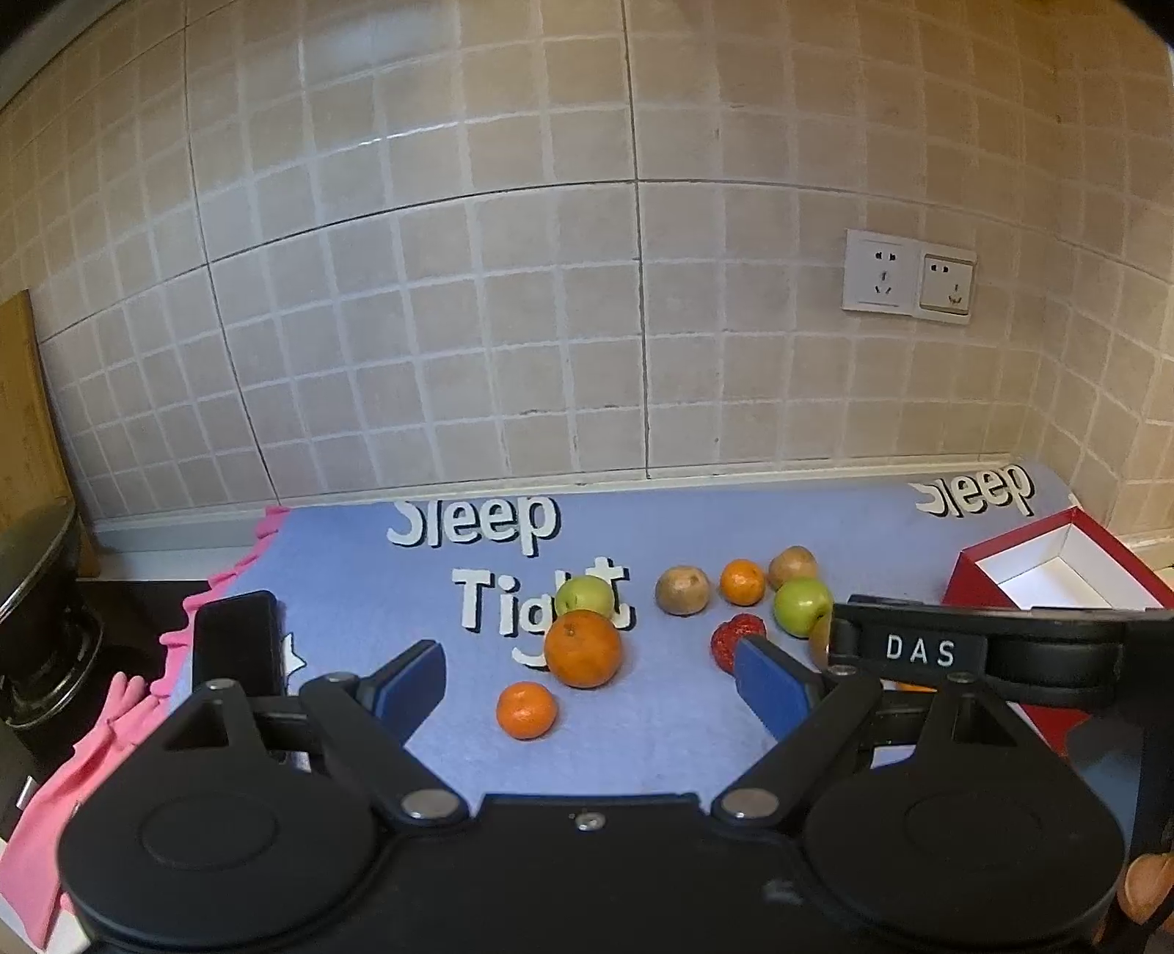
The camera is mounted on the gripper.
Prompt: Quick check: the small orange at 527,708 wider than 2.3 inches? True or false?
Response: False.

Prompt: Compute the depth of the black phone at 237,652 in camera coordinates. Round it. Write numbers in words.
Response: Thirteen inches.

